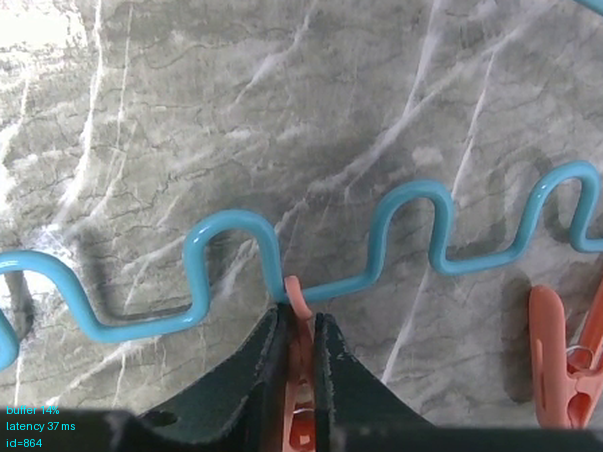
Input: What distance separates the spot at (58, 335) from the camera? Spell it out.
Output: Fourteen centimetres.
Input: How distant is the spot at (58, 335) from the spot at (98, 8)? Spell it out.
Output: Eight centimetres.
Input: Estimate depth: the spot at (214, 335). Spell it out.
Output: Fifteen centimetres.
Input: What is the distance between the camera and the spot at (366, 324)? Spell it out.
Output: Sixteen centimetres.
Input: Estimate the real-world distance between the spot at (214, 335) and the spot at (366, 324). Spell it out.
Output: Five centimetres.
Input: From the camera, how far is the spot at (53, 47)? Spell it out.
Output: Twelve centimetres.
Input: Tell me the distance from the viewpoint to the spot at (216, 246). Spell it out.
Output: Fourteen centimetres.
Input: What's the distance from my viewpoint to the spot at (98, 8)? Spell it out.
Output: Twelve centimetres.
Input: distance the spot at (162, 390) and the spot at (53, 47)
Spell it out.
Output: Nine centimetres.
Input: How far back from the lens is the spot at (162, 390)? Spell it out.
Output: Fifteen centimetres.
